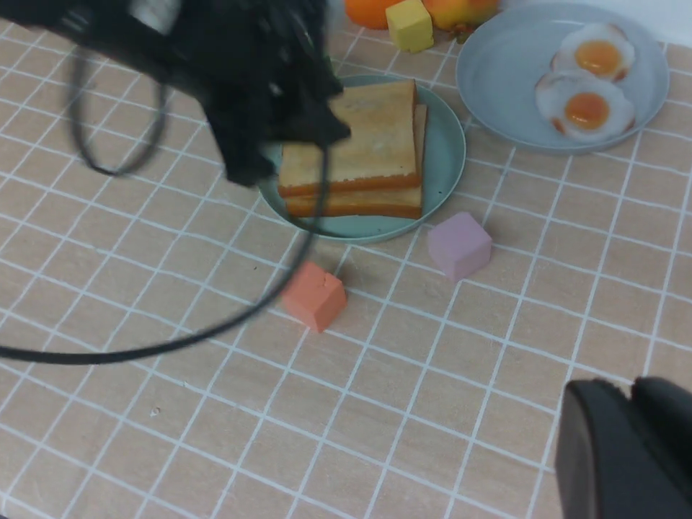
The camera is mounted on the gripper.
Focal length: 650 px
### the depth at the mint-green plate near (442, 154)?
approximately 58.0 centimeters

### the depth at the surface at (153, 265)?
approximately 56.2 centimeters

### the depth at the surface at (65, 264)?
approximately 57.4 centimeters

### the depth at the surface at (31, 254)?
approximately 58.3 centimeters

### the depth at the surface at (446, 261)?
approximately 50.1 centimeters

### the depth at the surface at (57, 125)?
approximately 66.7 centimeters

